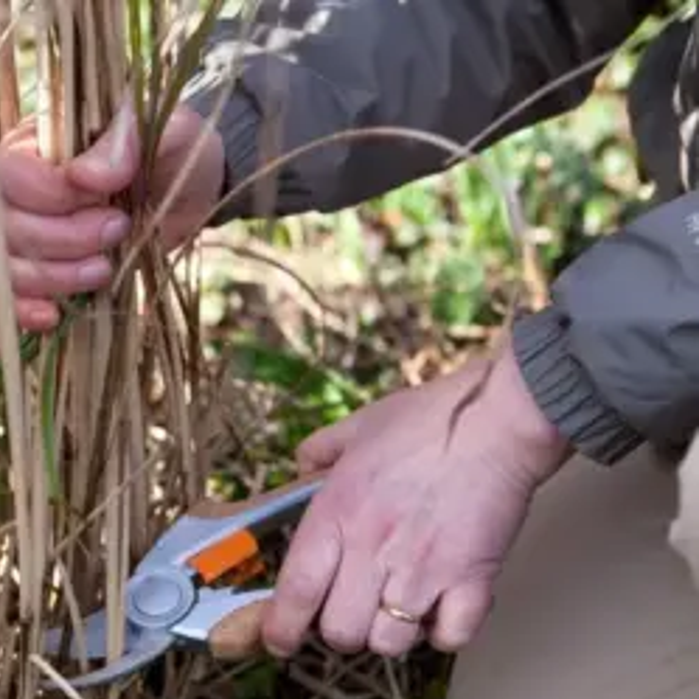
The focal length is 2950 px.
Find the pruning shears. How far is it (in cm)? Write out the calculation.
Location: (195, 585)
Edge pixels: (71, 686), (321, 481)
Apparent size = sqrt((321 - 71)**2 + (686 - 481)**2) = 323 px
Physical size ~ 15.5 cm
Distance from the camera = focal length * physical size / apparent size = 2950 * 15.5 / 323 = 141.6 cm
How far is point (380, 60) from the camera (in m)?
1.52
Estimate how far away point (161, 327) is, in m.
1.42
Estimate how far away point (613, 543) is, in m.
1.54
